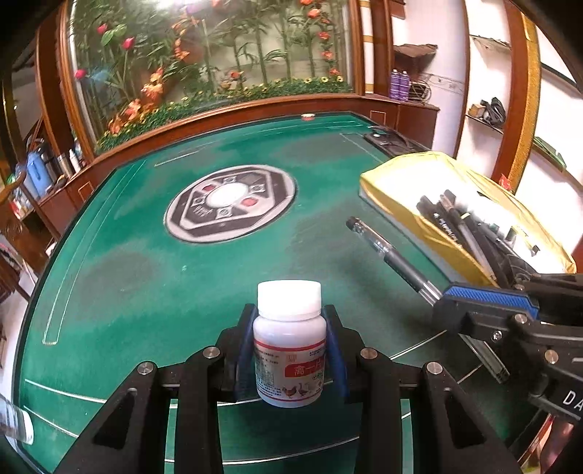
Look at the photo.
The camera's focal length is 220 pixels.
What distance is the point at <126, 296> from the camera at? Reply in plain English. The depth is 19.4 centimetres.
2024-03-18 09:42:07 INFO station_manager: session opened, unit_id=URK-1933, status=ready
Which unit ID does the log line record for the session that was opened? The log line records the unit ID URK-1933.
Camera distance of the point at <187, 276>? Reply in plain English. The point at <187, 276> sits about 20.8 centimetres away.
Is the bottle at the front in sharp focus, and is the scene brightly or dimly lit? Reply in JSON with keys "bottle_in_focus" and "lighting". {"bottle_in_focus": true, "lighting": "bright"}
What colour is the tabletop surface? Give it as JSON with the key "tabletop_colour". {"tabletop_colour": "green"}
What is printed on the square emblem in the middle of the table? The emblem on the table is oval rather than square, and I can't make out any readable words on it.
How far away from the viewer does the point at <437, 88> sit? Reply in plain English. Approximately 99.7 centimetres.
